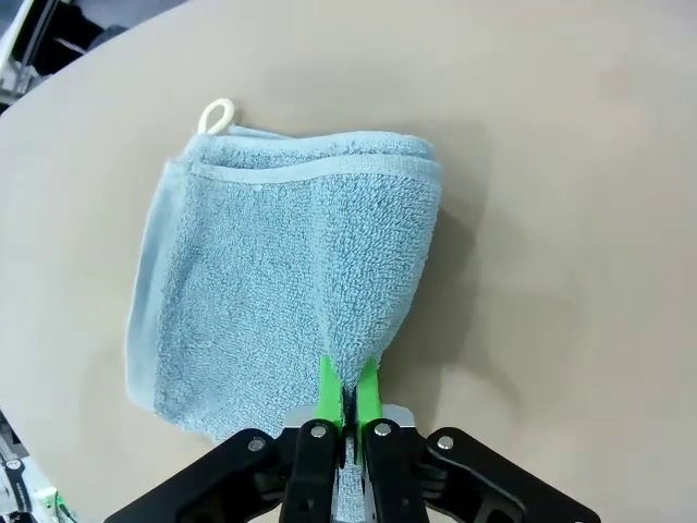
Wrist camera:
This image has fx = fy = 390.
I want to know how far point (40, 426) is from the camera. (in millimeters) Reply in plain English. Maybe 395 millimeters.
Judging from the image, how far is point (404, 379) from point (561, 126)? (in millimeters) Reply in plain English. I get 140 millimeters.
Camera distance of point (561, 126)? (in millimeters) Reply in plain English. Its depth is about 154 millimeters.
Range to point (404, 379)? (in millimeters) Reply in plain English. Roughly 184 millimeters from the viewpoint.
